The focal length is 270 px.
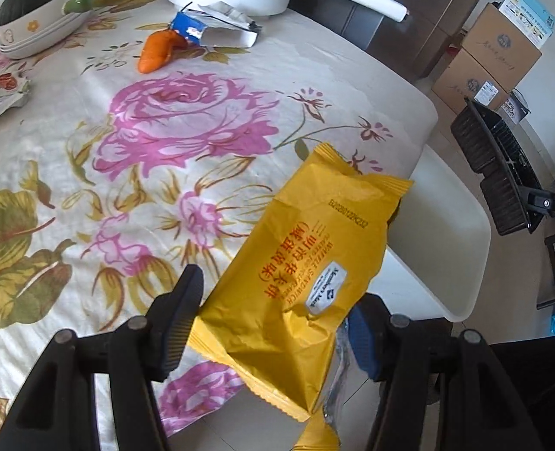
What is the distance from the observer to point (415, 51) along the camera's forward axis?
0.641 m

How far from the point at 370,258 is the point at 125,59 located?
31.3 cm

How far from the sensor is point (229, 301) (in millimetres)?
100

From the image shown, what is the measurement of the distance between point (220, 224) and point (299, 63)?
9.35 inches

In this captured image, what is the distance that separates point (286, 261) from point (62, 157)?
8.06 inches

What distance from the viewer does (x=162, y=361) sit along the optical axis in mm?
65

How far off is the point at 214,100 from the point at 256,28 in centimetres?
14.9

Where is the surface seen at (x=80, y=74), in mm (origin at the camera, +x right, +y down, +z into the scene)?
(-220, -164, 198)

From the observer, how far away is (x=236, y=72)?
0.815 feet

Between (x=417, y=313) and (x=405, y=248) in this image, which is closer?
(x=417, y=313)

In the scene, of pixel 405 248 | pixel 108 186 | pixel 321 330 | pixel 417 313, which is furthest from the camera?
pixel 405 248

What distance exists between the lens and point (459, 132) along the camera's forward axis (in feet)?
0.530

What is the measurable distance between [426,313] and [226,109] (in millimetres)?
326

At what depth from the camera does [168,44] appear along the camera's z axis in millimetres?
216

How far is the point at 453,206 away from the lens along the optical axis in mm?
385

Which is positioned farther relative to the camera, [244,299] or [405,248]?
[405,248]

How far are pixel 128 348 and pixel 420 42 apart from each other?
945 mm

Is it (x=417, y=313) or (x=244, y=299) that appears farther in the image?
(x=417, y=313)

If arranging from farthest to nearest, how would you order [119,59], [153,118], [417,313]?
[417,313] > [119,59] > [153,118]

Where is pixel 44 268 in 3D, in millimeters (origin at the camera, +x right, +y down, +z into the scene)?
(-160, 34, 130)

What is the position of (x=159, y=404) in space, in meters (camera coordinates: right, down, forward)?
(-0.070, 0.112, 0.124)

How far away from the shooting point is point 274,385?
3.36 inches

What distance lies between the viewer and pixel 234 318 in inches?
3.82
